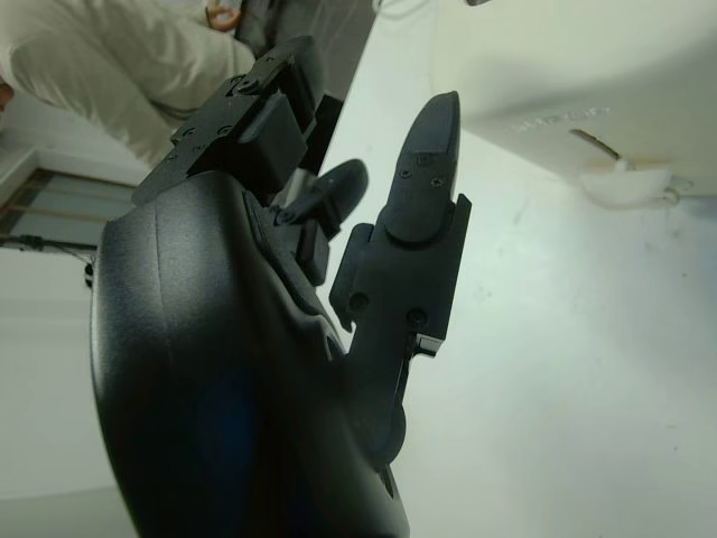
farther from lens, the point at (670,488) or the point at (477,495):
the point at (477,495)
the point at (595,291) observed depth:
19.0 cm
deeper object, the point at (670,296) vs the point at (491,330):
the point at (491,330)
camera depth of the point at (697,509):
14.6 cm
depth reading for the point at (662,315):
16.6 cm
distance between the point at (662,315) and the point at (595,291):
3.1 cm
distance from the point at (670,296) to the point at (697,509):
10.1 cm
